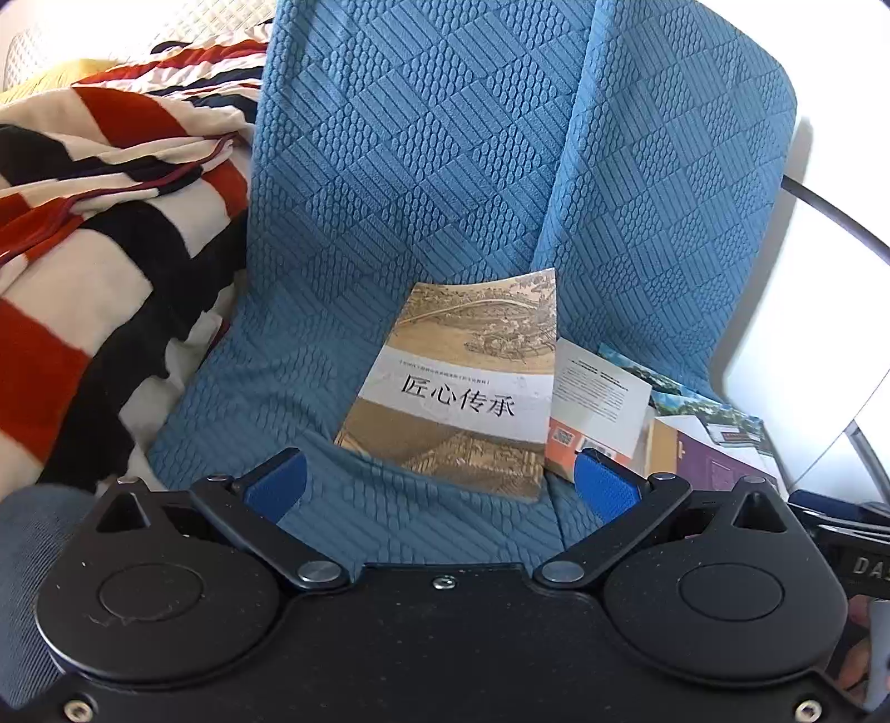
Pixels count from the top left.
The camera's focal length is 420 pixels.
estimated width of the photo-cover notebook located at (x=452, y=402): 18.7 centimeters.
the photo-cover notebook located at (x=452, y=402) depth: 40.3 centimeters.
